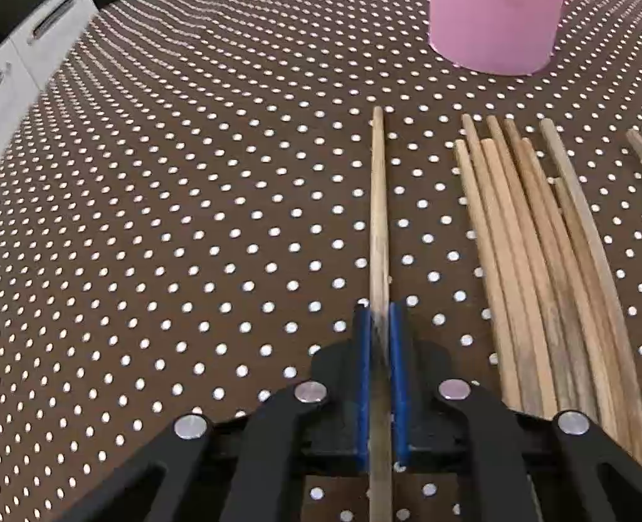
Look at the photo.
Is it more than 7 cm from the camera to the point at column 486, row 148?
yes
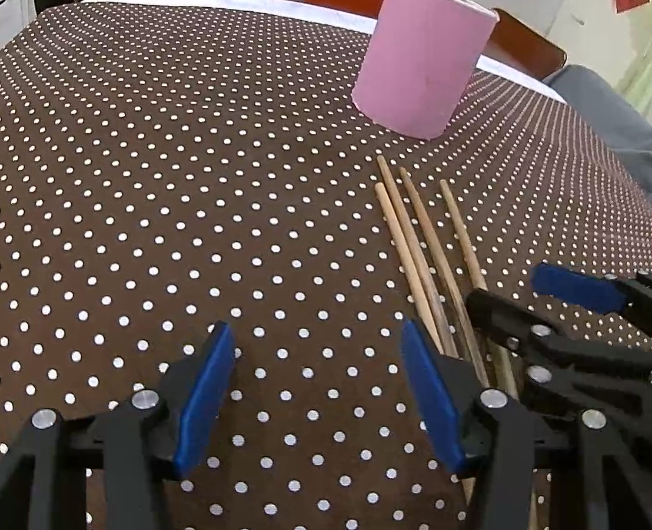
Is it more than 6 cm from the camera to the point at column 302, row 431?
yes
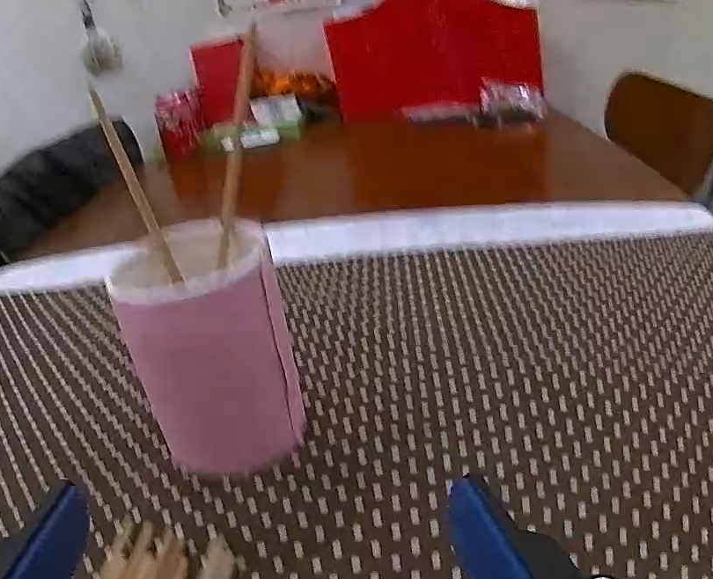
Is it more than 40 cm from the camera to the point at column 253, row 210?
yes
